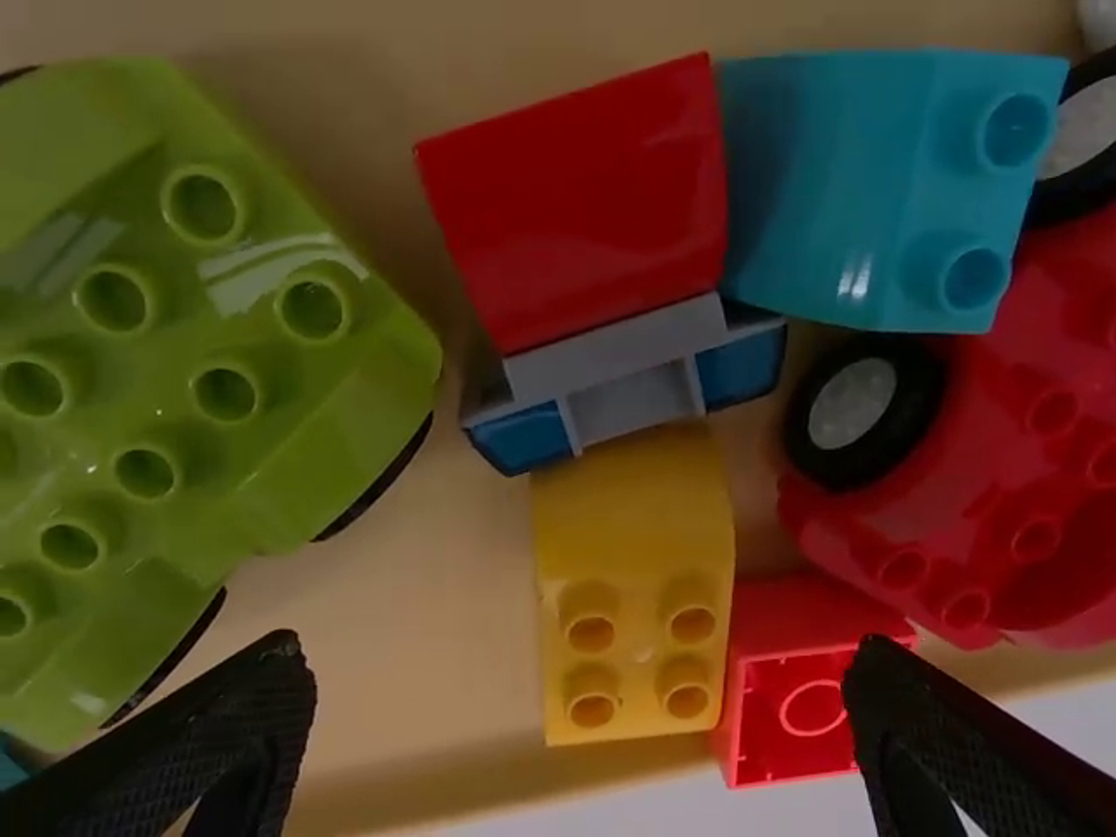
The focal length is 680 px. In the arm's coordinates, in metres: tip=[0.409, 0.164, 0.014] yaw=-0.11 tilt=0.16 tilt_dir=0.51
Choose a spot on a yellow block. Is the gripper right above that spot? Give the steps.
Yellow block: pixel (633, 583)
Going straight down, the gripper lands at: (565, 613)
Error right in the picture ≈ 0.011 m
Error up in the picture ≈ 0.004 m
Picture right, in the arm's axes = (cos(yaw), sin(yaw)) = (cos(-0.11), sin(-0.11)) = (0.994, -0.110)
Picture up, in the arm's axes = (-sin(yaw), cos(yaw)) = (0.110, 0.994)
Move = error right * picture right + error up * picture up = 0.011 * (0.994, -0.110) + 0.004 * (0.110, 0.994) = (0.011, 0.003) m
Target = tip + move = (0.409, 0.164) + (0.011, 0.003) = (0.420, 0.167) m
Length of the move = sqrt(0.011^2 + 0.003^2) = 0.011 m
Lined up (within 0.02 m)? 0.011 < 0.02, so yes
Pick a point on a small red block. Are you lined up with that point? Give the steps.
Small red block: pixel (794, 689)
Going straight down, the gripper lands at: (565, 613)
Error right in the picture ≈ 0.039 m
Error up in the picture ≈ -0.020 m
Picture right, in the arm's axes = (cos(yaw), sin(yaw)) = (cos(-0.11), sin(-0.11)) = (0.994, -0.110)
Picture up, in the arm's axes = (-sin(yaw), cos(yaw)) = (0.110, 0.994)
Move = error right * picture right + error up * picture up = 0.039 * (0.994, -0.110) + (-0.020) * (0.110, 0.994) = (0.037, -0.024) m
Target = tip + move = (0.409, 0.164) + (0.037, -0.024) = (0.446, 0.140) m
Length of the move = sqrt(0.037^2 + (-0.024)^2) = 0.044 m
Lined up (within 0.02 m)? 0.044 >= 0.02, so no
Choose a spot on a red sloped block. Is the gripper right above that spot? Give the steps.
Red sloped block: pixel (583, 201)
Going straight down, the gripper lands at: (565, 613)
Error right in the picture ≈ 0.002 m
Error up in the picture ≈ 0.063 m
Picture right, in the arm's axes = (cos(yaw), sin(yaw)) = (cos(-0.11), sin(-0.11)) = (0.994, -0.110)
Picture up, in the arm's axes = (-sin(yaw), cos(yaw)) = (0.110, 0.994)
Move = error right * picture right + error up * picture up = 0.002 * (0.994, -0.110) + 0.063 * (0.110, 0.994) = (0.009, 0.062) m
Target = tip + move = (0.409, 0.164) + (0.009, 0.062) = (0.418, 0.226) m
Length of the move = sqrt(0.009^2 + 0.062^2) = 0.063 m
Lined up (within 0.02 m)? 0.063 >= 0.02, so no
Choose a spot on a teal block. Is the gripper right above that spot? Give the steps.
Teal block: pixel (888, 183)
Going straight down, the gripper lands at: (565, 613)
Error right in the picture ≈ 0.037 m
Error up in the picture ≈ 0.064 m
Picture right, in the arm's axes = (cos(yaw), sin(yaw)) = (cos(-0.11), sin(-0.11)) = (0.994, -0.110)
Picture up, in the arm's axes = (-sin(yaw), cos(yaw)) = (0.110, 0.994)
Move = error right * picture right + error up * picture up = 0.037 * (0.994, -0.110) + 0.064 * (0.110, 0.994) = (0.044, 0.060) m
Target = tip + move = (0.409, 0.164) + (0.044, 0.060) = (0.453, 0.224) m
Length of the move = sqrt(0.044^2 + 0.060^2) = 0.074 m
Lined up (within 0.02 m)? 0.074 >= 0.02, so no
